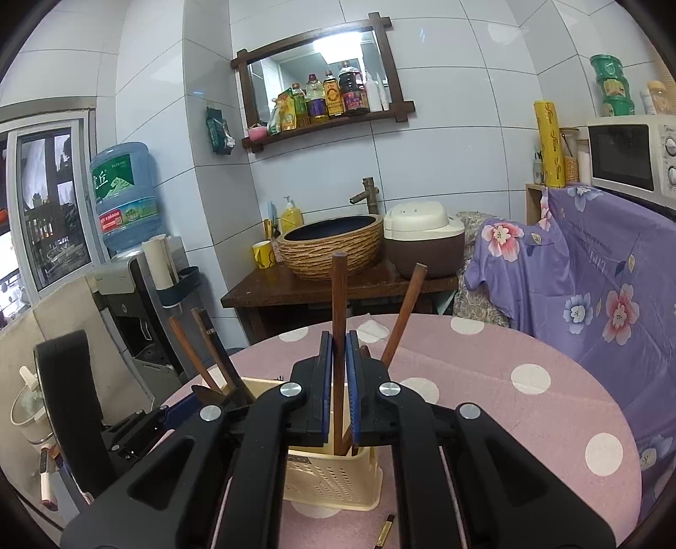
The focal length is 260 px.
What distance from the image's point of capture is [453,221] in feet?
2.237

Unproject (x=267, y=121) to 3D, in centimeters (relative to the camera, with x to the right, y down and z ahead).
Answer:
(-33.9, -71.8, 105.6)

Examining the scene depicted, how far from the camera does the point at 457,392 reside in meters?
0.325

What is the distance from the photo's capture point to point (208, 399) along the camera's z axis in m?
0.180

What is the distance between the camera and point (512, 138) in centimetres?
86.0

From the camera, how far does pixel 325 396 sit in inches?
3.02

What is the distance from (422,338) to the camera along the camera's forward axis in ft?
1.524

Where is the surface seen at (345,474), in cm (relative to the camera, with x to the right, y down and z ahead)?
(0.5, 14.6, 14.7)

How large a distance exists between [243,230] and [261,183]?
266 mm

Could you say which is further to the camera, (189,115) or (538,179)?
(538,179)

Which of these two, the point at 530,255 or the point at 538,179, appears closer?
the point at 530,255

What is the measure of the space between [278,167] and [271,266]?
0.460m

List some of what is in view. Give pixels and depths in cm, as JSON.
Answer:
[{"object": "brown wooden chopstick", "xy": [339, 295], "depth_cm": 11.5}]

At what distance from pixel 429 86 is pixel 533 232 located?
0.746 m

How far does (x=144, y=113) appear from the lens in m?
0.696

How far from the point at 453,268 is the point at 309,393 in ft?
2.267

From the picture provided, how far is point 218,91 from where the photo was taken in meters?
0.849
